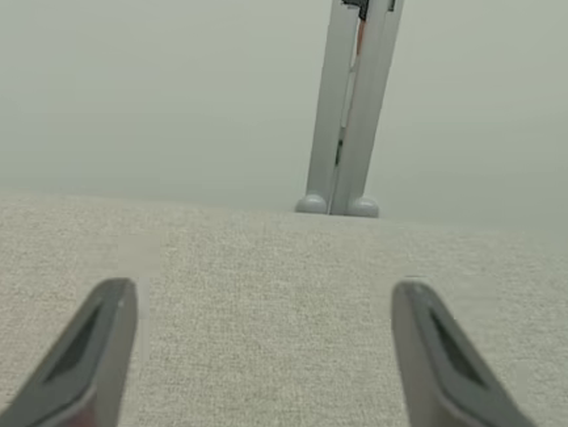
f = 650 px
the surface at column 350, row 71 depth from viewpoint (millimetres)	770
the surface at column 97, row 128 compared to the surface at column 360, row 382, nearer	surface at column 360, row 382
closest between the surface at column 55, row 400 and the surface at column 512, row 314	surface at column 55, row 400
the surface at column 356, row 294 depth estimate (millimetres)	371
